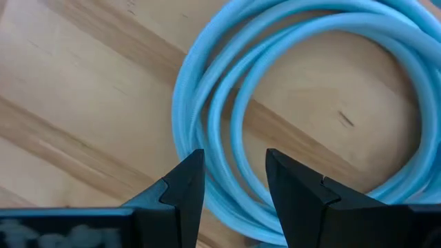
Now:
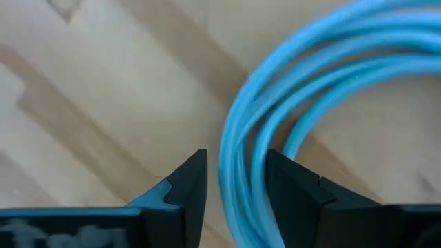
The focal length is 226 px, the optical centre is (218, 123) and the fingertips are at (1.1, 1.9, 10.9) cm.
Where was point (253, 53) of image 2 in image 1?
[185, 34]
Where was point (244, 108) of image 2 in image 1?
[188, 87]
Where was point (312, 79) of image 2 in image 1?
[249, 49]
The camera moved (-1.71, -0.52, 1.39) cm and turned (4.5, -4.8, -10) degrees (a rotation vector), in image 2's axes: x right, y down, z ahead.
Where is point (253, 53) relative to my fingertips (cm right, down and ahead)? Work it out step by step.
Same point in image 1: (185, 34)
Lens distortion: small
Corrected for the turn = (185, 34) rotated by (-4.5, 4.8, 10) degrees = (219, 52)
Parallax in x = 219 - 253 = -34 px
Pixels from centre = 219 - 218 = 1 px
Depth = (focal length · move right - pixels from centre · move ahead) / parallax = (226 · (-1.71) - 1 · 1.39) / (-34) = (-386.46 - 1.39) / (-34) = -387.85 / (-34) = 11.4 cm
Right of the camera = (x - centre x) · depth / focal length = (253 - 218) · 11.4 / 226 = 1.8 cm
Down from the camera = (y - centre y) · depth / focal length = (53 - 123) · 11.4 / 226 = -3.5 cm
Offset = (right, down, depth) - fingertips = (1.8, -3.5, 11.4) - (1.1, 1.9, 10.9) = (0.7, -5.4, 0.5) cm
Between the fingers? no
